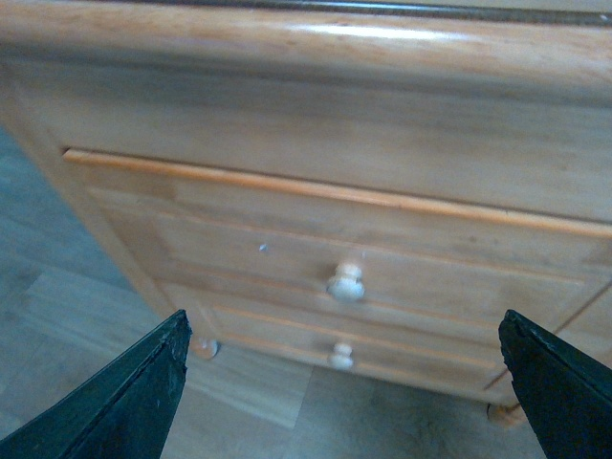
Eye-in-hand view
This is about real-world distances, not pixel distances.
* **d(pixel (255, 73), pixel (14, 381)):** 66.2 cm
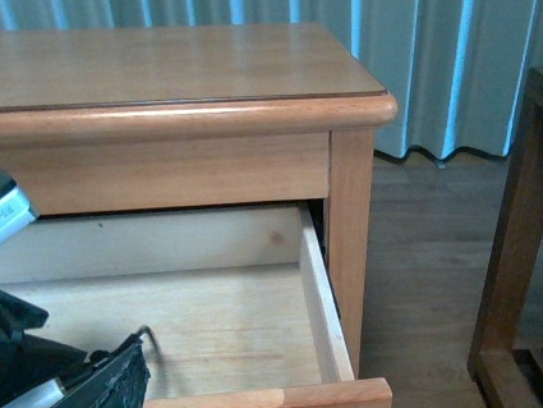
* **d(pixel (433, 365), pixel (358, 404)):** 60.8 cm
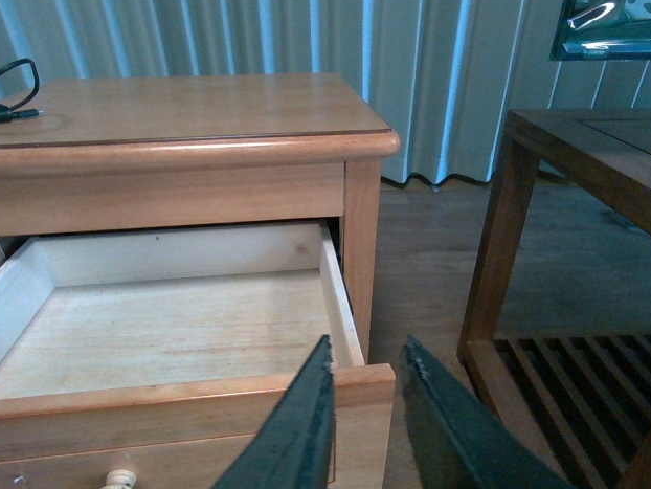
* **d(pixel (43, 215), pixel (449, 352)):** 72.0 cm
